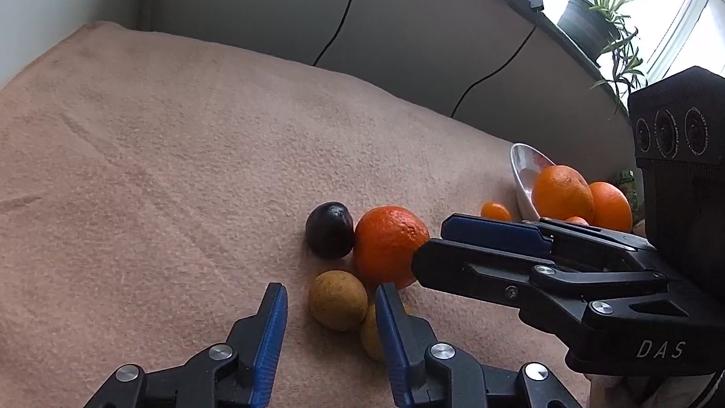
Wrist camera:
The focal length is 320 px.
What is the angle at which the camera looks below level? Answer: 41 degrees
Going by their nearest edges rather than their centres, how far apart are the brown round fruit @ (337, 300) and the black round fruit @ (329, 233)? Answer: 19 mm
